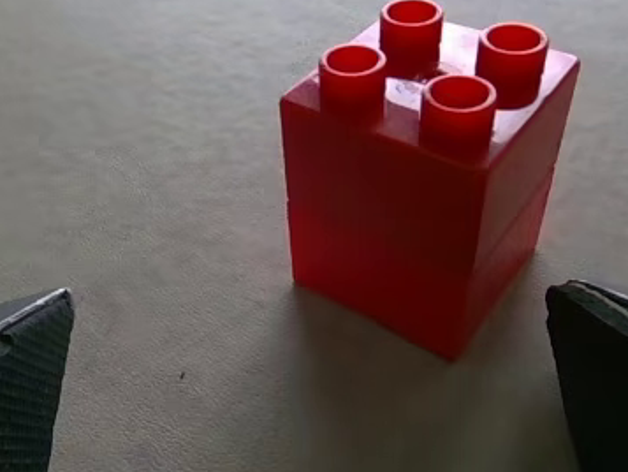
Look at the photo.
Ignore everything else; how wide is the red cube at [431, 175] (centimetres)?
Approx. 4.1cm.
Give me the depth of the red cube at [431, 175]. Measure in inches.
Approx. 3.5in.
